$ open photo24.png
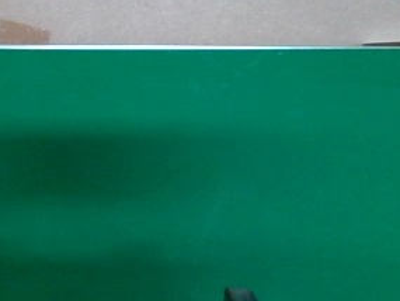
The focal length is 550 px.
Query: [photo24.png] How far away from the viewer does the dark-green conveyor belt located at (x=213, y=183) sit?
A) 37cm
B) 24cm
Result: B)
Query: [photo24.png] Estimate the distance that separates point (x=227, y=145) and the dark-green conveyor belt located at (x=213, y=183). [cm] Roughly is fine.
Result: 2cm
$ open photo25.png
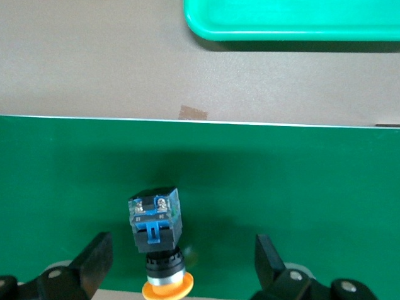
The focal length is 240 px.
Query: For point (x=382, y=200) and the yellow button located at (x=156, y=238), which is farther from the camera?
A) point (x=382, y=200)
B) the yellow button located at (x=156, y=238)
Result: A)
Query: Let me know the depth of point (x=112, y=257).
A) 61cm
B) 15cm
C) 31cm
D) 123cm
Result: B)
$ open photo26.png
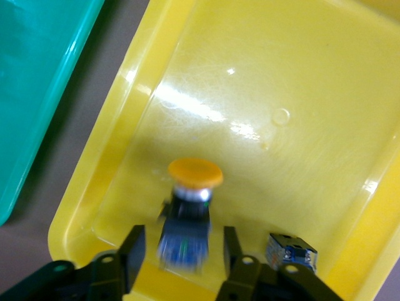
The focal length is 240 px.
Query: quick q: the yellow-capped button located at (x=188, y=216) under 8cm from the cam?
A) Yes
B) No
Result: B)
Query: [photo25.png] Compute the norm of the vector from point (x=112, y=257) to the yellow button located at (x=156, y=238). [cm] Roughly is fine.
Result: 3cm
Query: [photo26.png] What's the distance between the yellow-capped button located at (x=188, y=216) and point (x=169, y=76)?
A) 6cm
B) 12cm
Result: B)
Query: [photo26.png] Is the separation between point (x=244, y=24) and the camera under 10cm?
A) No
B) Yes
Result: A)
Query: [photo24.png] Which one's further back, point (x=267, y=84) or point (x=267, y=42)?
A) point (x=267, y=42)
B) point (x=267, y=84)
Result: A)
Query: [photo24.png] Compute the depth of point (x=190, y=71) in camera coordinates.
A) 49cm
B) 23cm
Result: B)
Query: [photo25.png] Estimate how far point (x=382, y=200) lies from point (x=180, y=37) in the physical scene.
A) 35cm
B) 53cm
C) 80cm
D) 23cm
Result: D)
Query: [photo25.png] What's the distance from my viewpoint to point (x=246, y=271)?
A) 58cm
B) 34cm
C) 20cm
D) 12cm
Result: C)
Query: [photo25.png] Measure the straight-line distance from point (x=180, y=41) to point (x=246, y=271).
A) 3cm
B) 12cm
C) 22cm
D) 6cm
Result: C)
